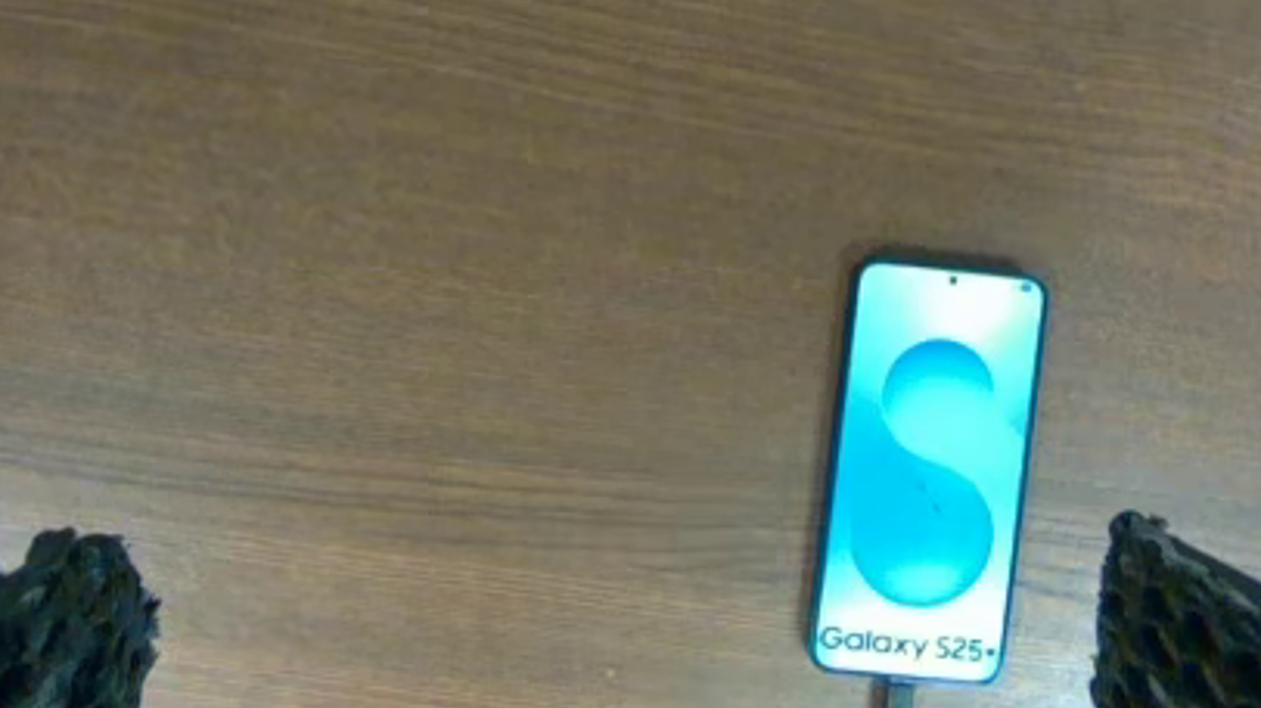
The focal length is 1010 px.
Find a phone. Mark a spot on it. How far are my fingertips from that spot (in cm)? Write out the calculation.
Where the fingertips would meet: at (619, 589), depth ≈ 9.5 cm
Phone: at (942, 333), depth ≈ 38.2 cm
Ahead = object depth - fingertip depth = 38.2 - 9.5 = 28.7 cm
Right of the fingertips ≈ 11.9 cm
Down from the fingertips ≈ 0.5 cm
Total distance = √(ahead² + right² + down²) = √(28.7² + 11.9² + 0.5²) = 31.1 cm
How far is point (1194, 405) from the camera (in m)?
0.399
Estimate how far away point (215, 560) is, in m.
0.371
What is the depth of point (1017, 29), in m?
0.392
